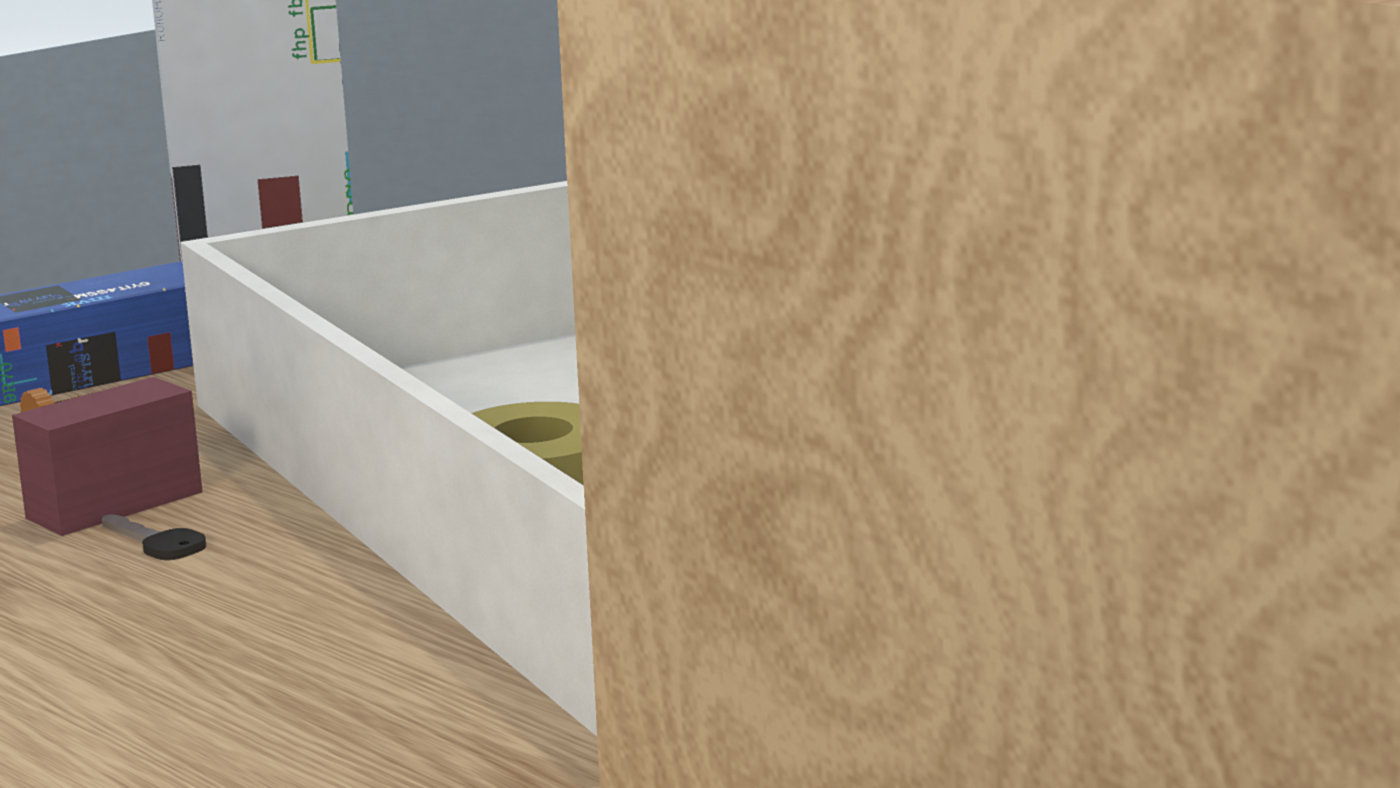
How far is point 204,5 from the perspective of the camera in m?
1.156

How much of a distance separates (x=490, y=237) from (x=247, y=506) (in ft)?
0.709

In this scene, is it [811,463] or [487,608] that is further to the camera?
[487,608]

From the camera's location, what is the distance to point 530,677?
0.783m

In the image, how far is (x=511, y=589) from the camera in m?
0.784

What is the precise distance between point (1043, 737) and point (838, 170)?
0.419ft

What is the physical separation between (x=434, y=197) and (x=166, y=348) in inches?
126.73

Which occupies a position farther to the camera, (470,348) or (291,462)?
(470,348)

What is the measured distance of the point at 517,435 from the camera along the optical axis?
97.2cm

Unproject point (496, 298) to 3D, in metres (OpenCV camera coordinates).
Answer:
(-0.094, -0.044, 1.120)

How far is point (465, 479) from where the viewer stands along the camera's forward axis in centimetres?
80.2

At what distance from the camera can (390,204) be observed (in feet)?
14.018

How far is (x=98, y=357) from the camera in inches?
43.31

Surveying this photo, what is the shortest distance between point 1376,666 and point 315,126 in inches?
32.84

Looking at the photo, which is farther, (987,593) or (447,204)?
(447,204)

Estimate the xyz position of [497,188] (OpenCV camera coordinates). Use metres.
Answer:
(-0.366, -0.371, 4.361)

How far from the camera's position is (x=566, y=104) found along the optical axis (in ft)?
1.938
